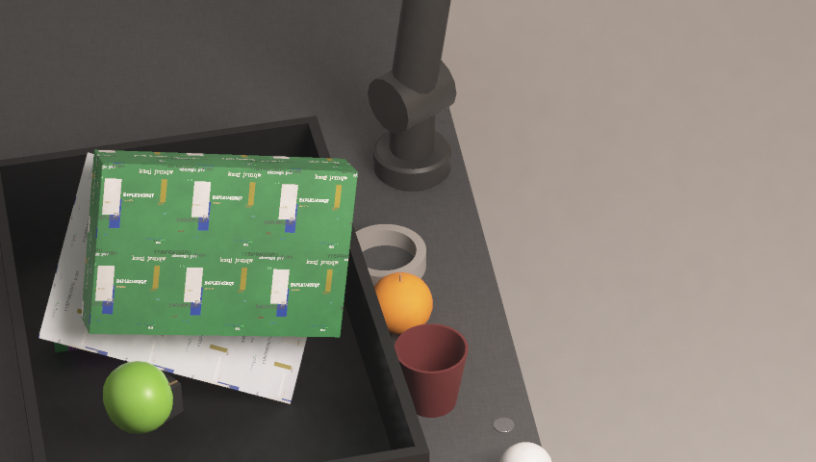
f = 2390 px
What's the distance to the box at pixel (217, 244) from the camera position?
~8.5 ft.

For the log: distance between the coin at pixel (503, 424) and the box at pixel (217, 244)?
~1.3 ft.

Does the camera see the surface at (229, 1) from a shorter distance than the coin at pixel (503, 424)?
No.

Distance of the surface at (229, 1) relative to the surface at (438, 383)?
~2.9 ft.

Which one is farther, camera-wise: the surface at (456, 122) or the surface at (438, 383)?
The surface at (456, 122).

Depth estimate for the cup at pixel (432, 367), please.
~8.9 ft.

